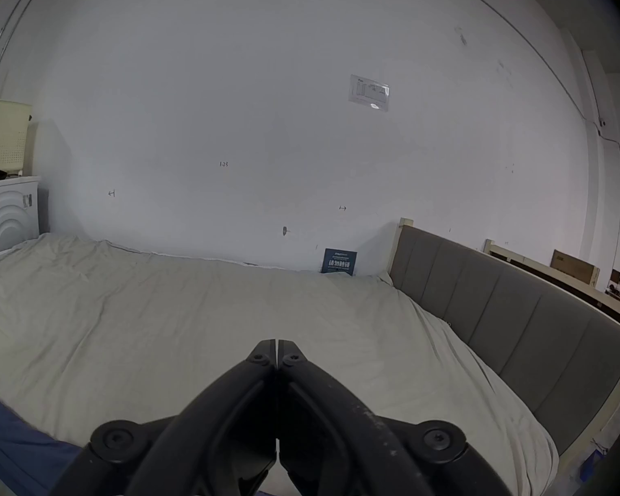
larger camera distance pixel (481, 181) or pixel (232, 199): pixel (481, 181)
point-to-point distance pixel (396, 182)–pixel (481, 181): 73 cm
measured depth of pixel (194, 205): 103 cm
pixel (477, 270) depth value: 62 cm
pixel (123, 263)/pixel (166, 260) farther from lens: pixel (166, 260)
